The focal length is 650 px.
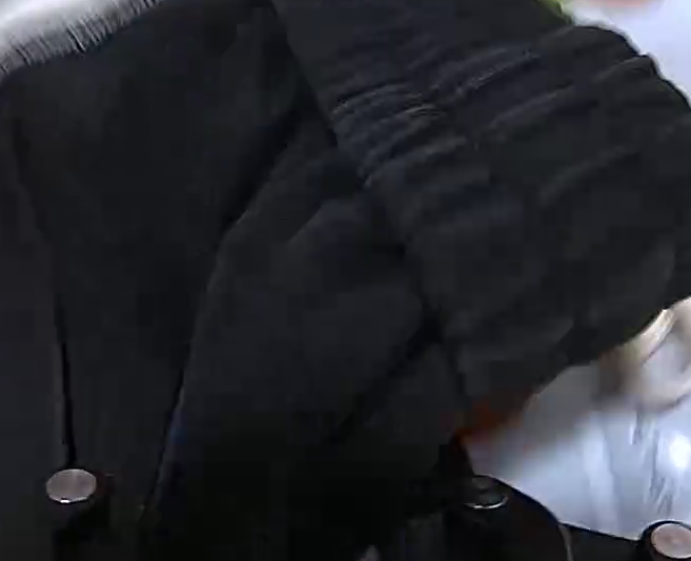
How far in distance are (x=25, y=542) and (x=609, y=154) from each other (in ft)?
0.346

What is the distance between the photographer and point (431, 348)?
4.06 inches

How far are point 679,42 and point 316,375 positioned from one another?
6.44 inches

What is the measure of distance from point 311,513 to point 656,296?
68mm

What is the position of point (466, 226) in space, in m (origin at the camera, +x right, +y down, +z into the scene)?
(0.019, -0.008, 0.101)

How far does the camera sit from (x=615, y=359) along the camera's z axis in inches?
5.42

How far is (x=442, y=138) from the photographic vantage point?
107 millimetres

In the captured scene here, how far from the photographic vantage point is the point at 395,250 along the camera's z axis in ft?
0.347

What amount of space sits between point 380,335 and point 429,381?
0.43 inches

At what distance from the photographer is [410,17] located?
120 millimetres

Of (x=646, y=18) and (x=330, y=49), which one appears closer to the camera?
(x=330, y=49)

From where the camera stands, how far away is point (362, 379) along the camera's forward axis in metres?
0.102

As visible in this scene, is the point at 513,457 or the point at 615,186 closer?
the point at 615,186

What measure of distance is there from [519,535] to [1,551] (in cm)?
6.5

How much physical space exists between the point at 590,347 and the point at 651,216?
0.95 inches

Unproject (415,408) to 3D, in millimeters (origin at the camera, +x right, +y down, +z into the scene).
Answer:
(11, 20, 102)

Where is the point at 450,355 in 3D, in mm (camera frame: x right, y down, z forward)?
(17, 12, 101)

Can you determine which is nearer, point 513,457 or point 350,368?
point 350,368

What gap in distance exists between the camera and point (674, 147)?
0.103 metres

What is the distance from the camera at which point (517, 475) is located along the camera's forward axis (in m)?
0.129

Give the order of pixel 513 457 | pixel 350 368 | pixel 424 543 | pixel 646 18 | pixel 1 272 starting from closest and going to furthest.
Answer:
pixel 424 543 → pixel 350 368 → pixel 513 457 → pixel 1 272 → pixel 646 18

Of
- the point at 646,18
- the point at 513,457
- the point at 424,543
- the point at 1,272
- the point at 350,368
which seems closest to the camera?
the point at 424,543

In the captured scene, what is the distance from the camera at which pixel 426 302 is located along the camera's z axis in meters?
0.101
